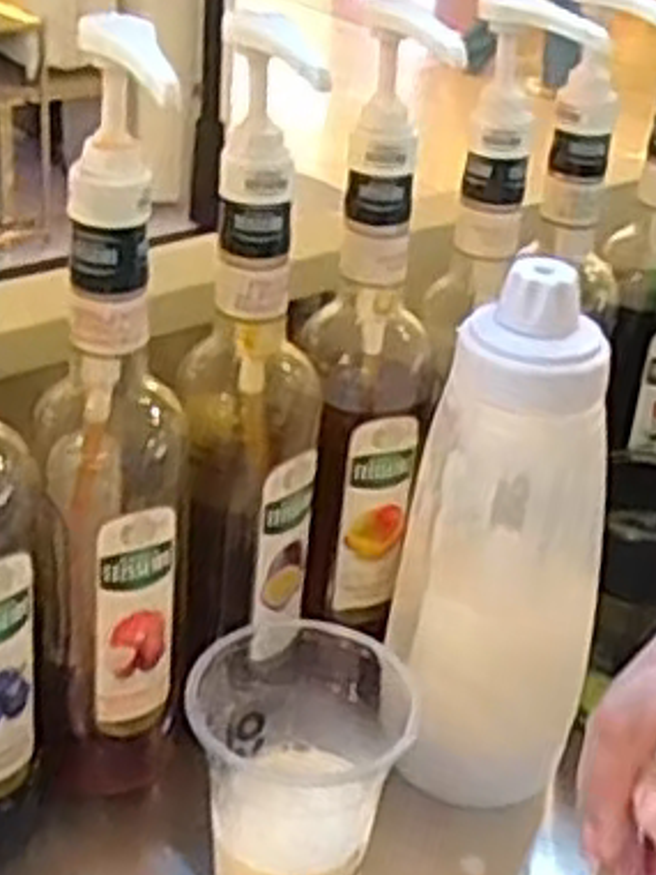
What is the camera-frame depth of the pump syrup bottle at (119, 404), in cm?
56.2
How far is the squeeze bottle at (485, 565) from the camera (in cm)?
61.7
